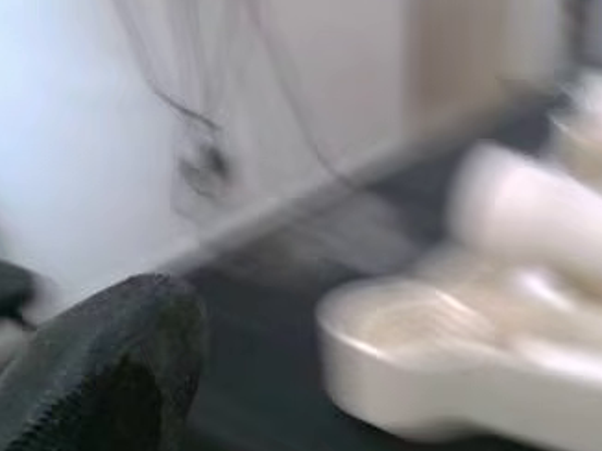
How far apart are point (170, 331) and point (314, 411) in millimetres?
249

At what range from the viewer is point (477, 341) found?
29.3 cm

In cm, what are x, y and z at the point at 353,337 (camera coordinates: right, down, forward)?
(2.1, 4.4, 29.7)

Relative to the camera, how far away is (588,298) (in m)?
0.310

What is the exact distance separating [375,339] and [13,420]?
238mm

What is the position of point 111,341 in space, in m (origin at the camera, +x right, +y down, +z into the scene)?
(-0.019, 0.012, 0.078)

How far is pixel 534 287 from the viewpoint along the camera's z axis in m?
0.318

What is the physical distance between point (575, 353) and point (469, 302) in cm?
4.9

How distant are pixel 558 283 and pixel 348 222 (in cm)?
21.3

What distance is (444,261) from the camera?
1.464 feet

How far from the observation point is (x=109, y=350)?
0.076m

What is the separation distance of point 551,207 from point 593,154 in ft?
0.681

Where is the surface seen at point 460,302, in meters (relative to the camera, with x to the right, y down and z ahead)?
(0.068, 0.033, 0.315)

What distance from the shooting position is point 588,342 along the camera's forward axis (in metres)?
0.298

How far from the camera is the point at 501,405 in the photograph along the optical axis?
278mm

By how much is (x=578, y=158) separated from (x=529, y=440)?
28.1 cm

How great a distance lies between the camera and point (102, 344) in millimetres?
77

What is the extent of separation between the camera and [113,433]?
0.074m
